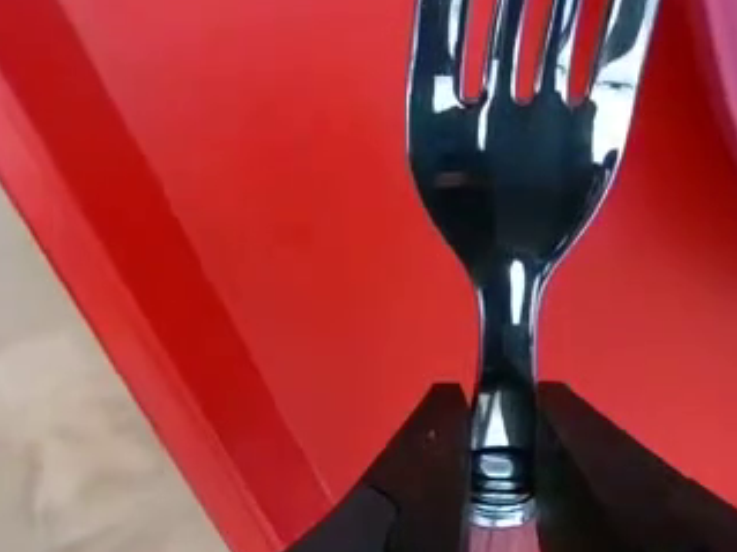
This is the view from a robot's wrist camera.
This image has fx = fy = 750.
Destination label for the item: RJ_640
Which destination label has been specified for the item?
RJ_640
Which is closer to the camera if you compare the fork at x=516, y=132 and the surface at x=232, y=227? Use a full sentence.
Measured from the camera, the closer of the fork at x=516, y=132 and the surface at x=232, y=227 is the fork at x=516, y=132.
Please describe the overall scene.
A shiny metal fork is seen close up, with its tines toward the top of the image, against a red tray-like surface with a straight border. Dark gripper fingers appear at the bottom on either side of the fork's neck. A pale beige surface is visible at the lower left, and part of a pink object appears at the upper right.
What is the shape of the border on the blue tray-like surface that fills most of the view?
The tray-like surface is red rather than blue, and its visible border is straight.
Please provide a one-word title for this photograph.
Fork
